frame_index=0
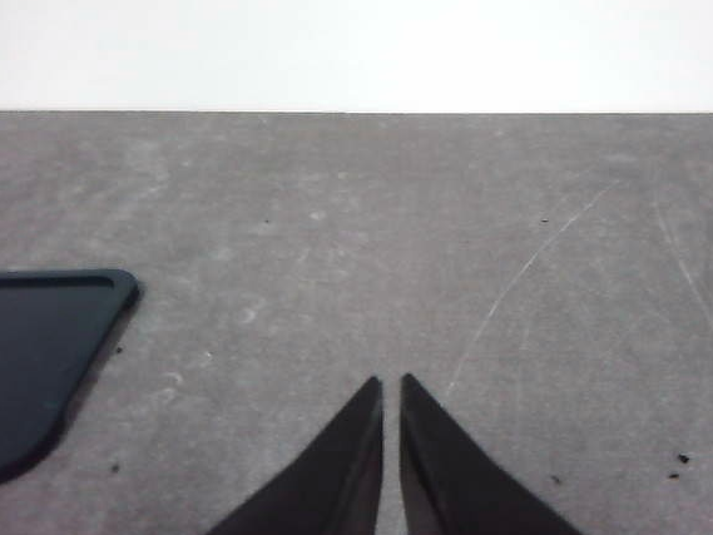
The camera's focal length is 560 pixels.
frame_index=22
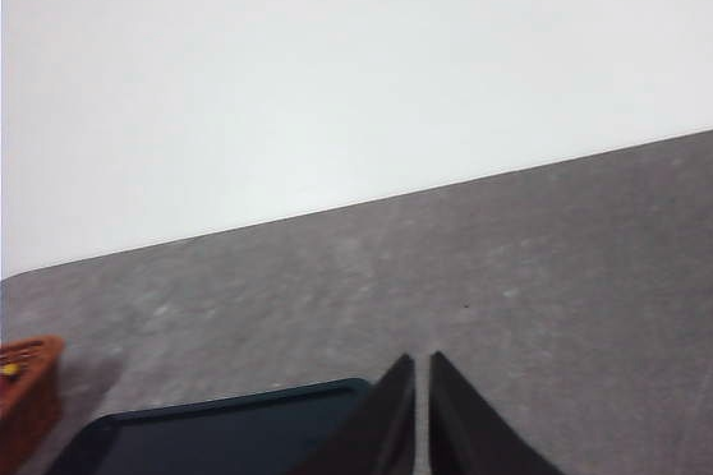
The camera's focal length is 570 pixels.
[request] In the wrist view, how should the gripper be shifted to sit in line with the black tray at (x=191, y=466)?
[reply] left 16.6 cm; down 23.9 cm
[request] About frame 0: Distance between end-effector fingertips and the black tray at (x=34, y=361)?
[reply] ~27.0 cm
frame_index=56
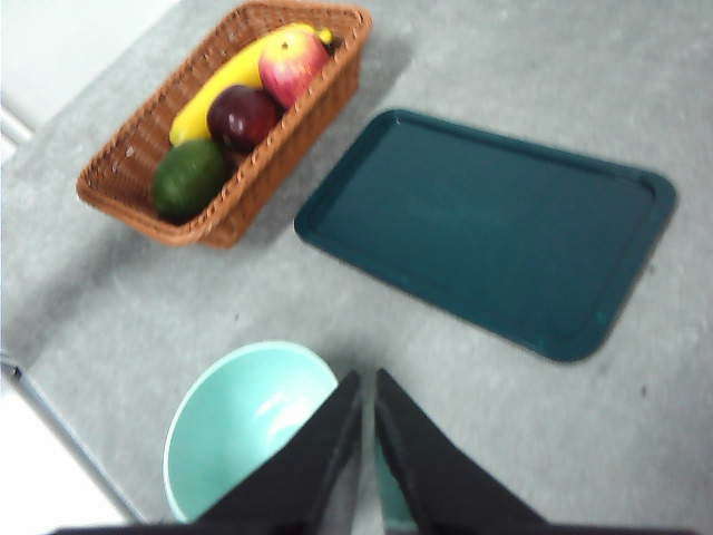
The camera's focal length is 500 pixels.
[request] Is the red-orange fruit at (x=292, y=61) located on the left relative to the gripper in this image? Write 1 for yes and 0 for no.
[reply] 1
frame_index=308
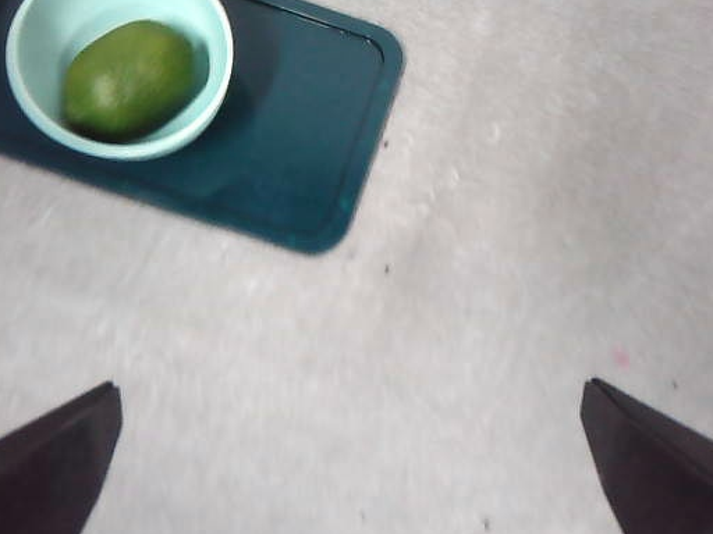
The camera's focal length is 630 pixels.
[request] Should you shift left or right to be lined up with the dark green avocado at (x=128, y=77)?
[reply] left
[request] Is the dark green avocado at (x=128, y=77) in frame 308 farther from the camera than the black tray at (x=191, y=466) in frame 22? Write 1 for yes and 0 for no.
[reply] 0
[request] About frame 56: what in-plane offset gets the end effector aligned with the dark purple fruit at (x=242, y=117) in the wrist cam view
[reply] left 11.3 cm; up 3.2 cm
